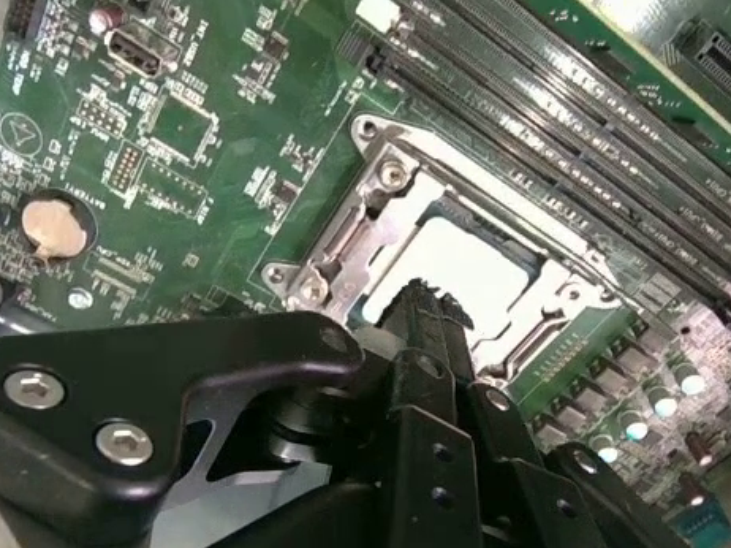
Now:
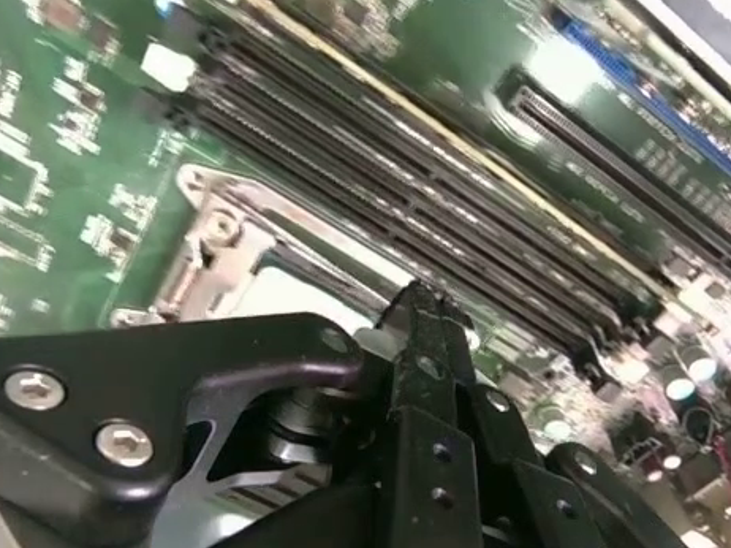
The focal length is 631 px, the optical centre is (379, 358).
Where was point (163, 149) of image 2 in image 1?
[341, 99]
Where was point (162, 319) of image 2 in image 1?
[316, 273]
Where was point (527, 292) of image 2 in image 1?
[680, 244]
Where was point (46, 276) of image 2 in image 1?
[202, 229]
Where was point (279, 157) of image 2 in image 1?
[458, 107]
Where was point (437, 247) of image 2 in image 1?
[598, 199]
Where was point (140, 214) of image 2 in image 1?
[307, 165]
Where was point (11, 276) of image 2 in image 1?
[167, 229]
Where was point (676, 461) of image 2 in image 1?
out of view
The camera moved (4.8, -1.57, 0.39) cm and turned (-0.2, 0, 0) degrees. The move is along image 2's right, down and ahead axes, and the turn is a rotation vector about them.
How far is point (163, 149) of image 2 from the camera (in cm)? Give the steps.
Match in image 1: (341, 99)
Lens distortion: small
Corrected for the turn = (341, 99) rotated by (0.2, 0, 0) degrees = (341, 96)
Shift in x = 341 - 163 = 178 px
Pixels from centre = 341 - 379 = -38 px
Depth = (focal length * move right - pixels from centre * move ahead) / shift = (631 * 4.8 - (-38) * 0.39) / 178 = (3028.8 - (-14.82)) / 178 = 3043.62 / 178 = 17.1 cm
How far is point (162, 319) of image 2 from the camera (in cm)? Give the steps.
Match in image 1: (316, 273)
Lens distortion: small
Corrected for the turn = (316, 273) rotated by (0.2, 0, 0) degrees = (316, 271)
Shift in x = 316 - 162 = 154 px
Pixels from centre = 316 - 379 = -63 px
Depth = (focal length * move right - pixels from centre * move ahead) / shift = (631 * 4.8 - (-63) * 0.39) / 154 = (3028.8 - (-24.57)) / 154 = 3053.37 / 154 = 19.8 cm
